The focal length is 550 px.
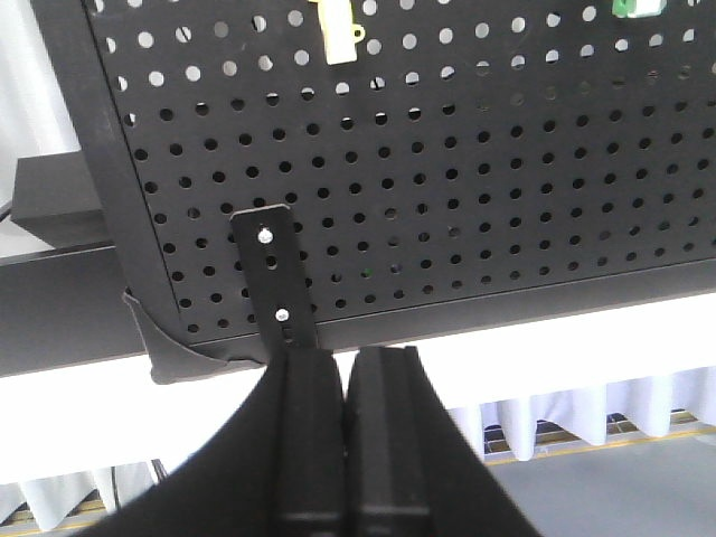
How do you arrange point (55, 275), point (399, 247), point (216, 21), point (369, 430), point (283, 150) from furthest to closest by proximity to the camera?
point (55, 275), point (399, 247), point (283, 150), point (216, 21), point (369, 430)

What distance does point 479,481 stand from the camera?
7.6 centimetres

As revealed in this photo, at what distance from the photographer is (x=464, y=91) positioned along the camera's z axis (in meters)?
0.25

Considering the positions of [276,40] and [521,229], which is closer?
[276,40]

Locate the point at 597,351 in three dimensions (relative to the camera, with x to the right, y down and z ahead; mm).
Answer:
(138, 58, 304)

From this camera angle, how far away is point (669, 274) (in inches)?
12.12

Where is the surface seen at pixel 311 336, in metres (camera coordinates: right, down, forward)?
(-0.018, 0.049, 0.300)

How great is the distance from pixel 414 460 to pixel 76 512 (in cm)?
147.0

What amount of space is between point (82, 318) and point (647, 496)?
1.23 m

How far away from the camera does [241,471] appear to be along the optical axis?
0.236 feet

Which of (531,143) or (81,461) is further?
(81,461)

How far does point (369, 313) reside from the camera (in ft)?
0.99

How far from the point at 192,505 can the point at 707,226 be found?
31.7 centimetres

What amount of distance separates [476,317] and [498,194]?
73 mm

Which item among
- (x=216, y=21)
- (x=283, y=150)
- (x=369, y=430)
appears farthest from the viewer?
(x=283, y=150)

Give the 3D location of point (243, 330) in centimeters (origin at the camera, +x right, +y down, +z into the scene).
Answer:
(-5.5, 4.6, 29.9)

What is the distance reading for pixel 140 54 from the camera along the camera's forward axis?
0.23m

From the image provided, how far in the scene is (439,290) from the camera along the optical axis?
0.30 m

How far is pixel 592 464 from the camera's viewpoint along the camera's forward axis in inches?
48.65

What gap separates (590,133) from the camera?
268 millimetres

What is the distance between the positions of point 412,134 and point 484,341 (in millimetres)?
126

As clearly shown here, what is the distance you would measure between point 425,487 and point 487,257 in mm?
231

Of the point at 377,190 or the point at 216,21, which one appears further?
the point at 377,190
